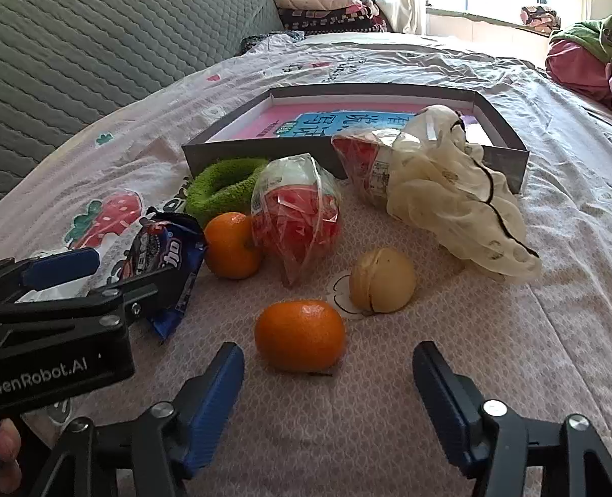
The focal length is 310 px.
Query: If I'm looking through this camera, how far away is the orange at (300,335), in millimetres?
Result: 117
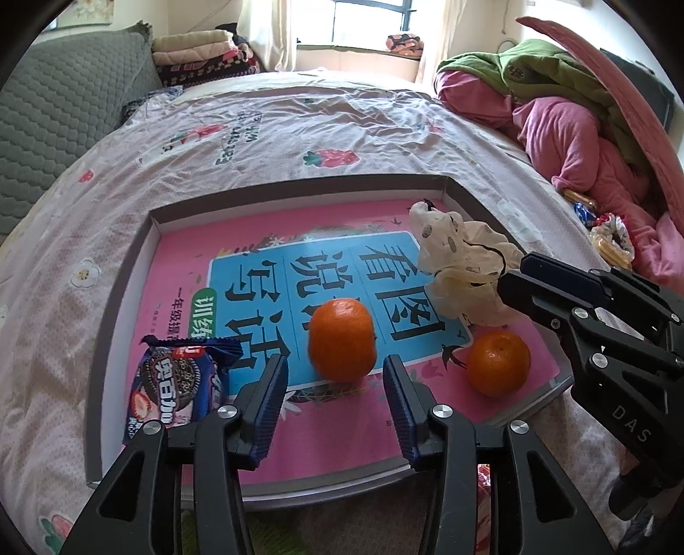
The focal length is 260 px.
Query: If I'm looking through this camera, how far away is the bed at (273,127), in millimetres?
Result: 372
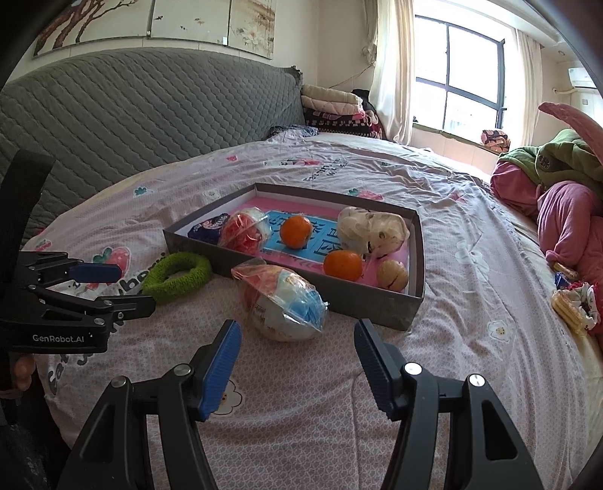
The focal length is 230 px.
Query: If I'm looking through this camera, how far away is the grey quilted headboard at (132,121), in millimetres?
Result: 535
